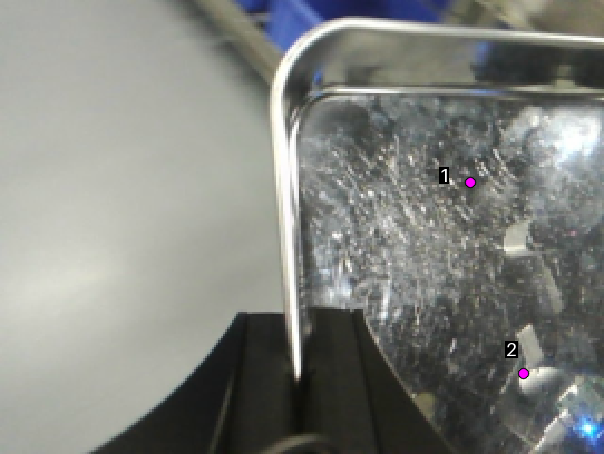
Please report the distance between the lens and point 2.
6.7 inches
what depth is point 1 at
7.3 inches
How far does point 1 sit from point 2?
2.8 inches
